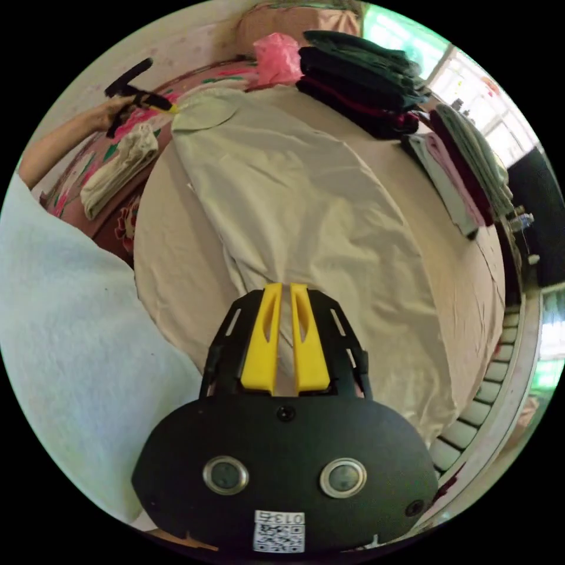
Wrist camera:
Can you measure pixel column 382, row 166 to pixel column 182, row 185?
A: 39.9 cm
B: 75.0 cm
A: 39.9 cm

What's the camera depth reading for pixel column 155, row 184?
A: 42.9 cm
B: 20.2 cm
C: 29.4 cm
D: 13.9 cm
B: 20.2 cm

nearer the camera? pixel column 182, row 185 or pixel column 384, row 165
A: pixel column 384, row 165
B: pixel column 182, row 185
B: pixel column 182, row 185

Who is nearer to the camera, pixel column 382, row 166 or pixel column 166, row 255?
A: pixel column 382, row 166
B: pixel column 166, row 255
B: pixel column 166, row 255

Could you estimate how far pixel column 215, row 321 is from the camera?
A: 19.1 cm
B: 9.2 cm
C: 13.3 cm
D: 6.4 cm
A: 19.1 cm

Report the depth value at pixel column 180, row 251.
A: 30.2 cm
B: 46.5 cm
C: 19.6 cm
C: 19.6 cm

